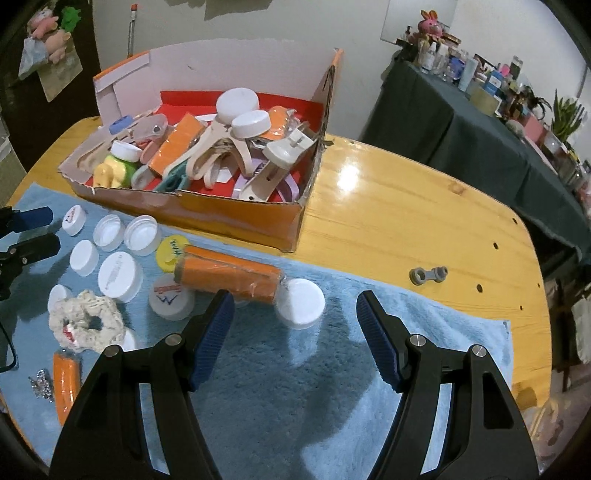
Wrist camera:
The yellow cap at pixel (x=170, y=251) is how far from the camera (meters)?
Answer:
It's about 0.141 m away.
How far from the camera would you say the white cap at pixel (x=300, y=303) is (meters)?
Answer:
0.132 m.
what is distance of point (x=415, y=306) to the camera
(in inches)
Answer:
The camera is 5.8 in from point (x=415, y=306).
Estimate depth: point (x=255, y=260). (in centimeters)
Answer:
Roughly 15.8 cm from the viewpoint.
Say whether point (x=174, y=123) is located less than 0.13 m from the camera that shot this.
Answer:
no
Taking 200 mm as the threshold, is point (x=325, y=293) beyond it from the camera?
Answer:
no
